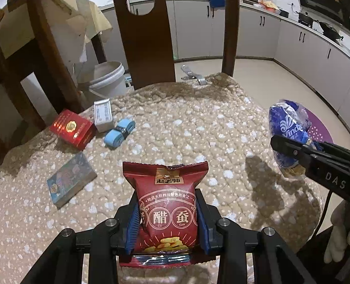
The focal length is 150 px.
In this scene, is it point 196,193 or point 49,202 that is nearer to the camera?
point 196,193

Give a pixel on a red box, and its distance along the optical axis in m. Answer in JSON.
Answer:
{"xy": [73, 131], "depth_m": 0.237}

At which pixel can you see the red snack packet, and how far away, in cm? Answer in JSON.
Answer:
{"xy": [167, 207], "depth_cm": 8.5}

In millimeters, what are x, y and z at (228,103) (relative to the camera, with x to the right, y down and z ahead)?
(114, -84, 309)

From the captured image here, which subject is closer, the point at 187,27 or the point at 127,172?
the point at 127,172

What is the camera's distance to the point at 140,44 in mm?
240

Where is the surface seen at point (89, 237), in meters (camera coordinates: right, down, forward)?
(-0.046, 0.051, 0.061)

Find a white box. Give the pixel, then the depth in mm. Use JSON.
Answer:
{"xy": [103, 115], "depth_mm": 253}

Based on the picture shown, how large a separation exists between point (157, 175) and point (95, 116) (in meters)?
0.21

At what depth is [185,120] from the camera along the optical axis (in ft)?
0.92

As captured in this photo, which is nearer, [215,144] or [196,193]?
[196,193]

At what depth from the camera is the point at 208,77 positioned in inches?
14.32

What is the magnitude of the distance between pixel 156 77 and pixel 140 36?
0.321ft

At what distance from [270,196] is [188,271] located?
14.4cm

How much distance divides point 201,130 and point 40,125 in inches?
13.32

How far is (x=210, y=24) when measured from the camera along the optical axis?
1197 millimetres

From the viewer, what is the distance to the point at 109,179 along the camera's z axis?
20.4cm

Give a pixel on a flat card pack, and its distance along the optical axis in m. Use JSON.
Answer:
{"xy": [71, 183], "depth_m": 0.180}

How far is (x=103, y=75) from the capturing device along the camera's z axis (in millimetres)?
821

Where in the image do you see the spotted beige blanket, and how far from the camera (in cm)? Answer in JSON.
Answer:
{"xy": [193, 127], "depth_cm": 26.3}

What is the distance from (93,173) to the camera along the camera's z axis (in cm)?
19.7

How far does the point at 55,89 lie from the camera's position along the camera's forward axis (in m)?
0.22

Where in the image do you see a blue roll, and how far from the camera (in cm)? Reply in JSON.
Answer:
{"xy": [119, 132], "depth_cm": 25.1}
